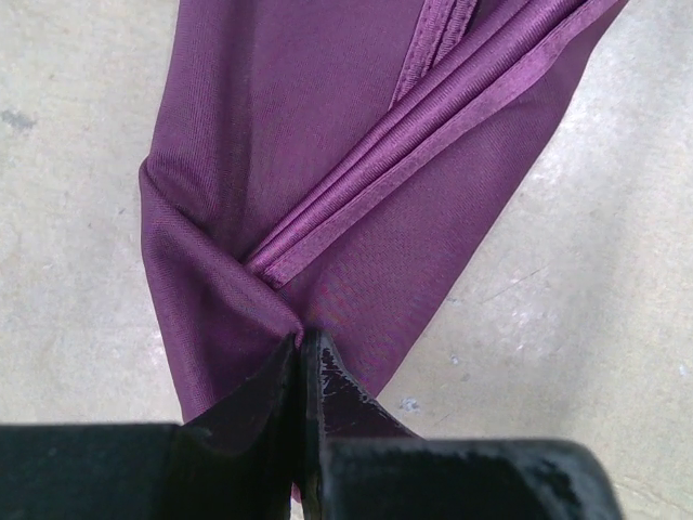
Query: Taking depth into account, what's the distance between pixel (315, 146) and pixel (410, 315) (centimeters)? Tell me briefly.
Result: Pixel (315, 146) and pixel (410, 315) sit about 6 cm from each other.
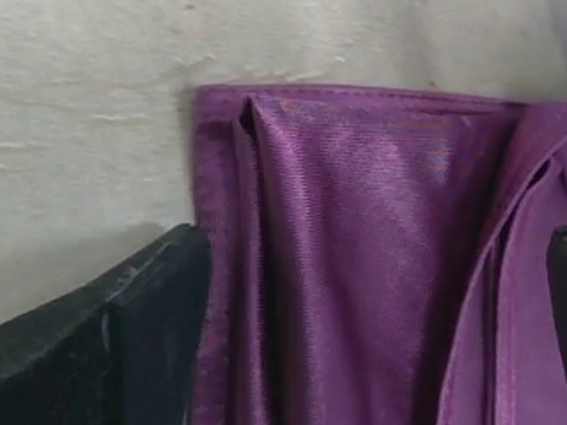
Query: Taking depth into account, what's the distance between pixel (257, 353) and pixel (486, 119) (centimeters)? Tell me briefly.
Result: Pixel (257, 353) and pixel (486, 119) sit about 8 cm from each other.
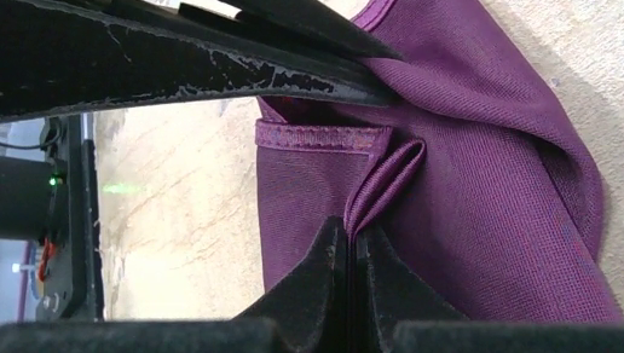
Query: Taking depth into account, what's the distance between pixel (273, 268) and pixel (498, 216) (centimeters)? Tell me briefly.
Result: Pixel (273, 268) and pixel (498, 216) sit about 8 cm from each other.
